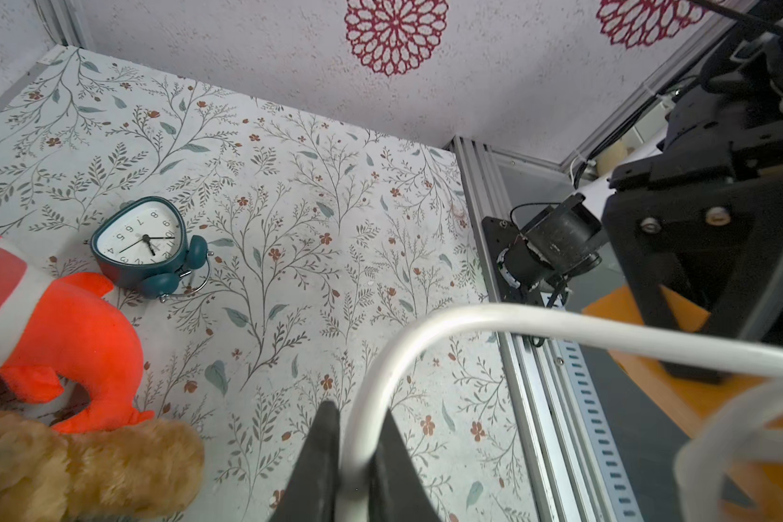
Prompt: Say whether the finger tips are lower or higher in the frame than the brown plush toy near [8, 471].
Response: Higher.

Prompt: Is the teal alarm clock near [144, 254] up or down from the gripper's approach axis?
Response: down

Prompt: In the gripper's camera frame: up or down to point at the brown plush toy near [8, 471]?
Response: down

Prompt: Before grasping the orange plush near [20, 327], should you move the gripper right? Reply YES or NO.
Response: NO.

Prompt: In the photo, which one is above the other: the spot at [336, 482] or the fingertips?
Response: The fingertips.

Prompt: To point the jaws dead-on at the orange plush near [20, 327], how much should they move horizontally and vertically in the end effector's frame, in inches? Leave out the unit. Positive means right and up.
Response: [-9.8, -2.9]

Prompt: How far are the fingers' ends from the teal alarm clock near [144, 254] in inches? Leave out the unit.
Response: 12.2

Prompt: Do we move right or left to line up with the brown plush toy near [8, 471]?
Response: left

